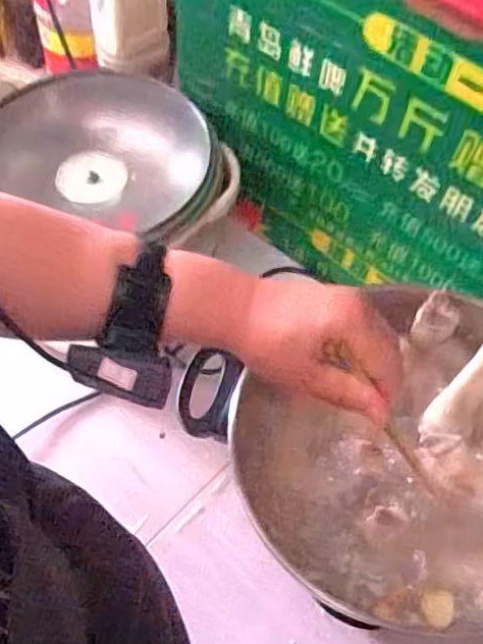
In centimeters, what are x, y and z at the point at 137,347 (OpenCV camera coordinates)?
(-7.1, 2.1, 41.7)

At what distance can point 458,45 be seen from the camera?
57.1 cm

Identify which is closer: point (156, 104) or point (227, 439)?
point (227, 439)

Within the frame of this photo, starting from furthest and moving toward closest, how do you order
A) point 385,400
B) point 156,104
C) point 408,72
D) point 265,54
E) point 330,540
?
1. point 156,104
2. point 265,54
3. point 408,72
4. point 330,540
5. point 385,400

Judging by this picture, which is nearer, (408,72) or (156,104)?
(408,72)

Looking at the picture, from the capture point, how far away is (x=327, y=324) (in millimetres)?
402

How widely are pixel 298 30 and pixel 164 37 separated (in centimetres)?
33.1

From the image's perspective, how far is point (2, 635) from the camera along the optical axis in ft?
0.738

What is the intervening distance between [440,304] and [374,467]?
6.56 inches

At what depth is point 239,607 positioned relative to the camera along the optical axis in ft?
2.004

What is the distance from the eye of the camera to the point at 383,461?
547 millimetres

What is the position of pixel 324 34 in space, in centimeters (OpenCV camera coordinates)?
(7.4, -25.7, 65.6)

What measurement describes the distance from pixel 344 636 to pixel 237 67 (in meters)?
0.632

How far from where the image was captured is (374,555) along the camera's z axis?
1.656 feet

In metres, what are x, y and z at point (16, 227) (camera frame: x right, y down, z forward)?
(-0.143, -0.056, 0.400)

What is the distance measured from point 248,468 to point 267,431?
0.040 metres

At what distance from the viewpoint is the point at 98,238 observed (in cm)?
41.5

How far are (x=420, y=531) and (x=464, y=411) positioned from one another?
13.1 cm

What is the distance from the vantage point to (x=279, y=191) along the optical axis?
0.850 meters

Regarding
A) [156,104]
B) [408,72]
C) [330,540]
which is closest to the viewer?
[330,540]

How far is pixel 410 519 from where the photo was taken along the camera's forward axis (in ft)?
1.716

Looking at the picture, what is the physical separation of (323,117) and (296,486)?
39.7 centimetres
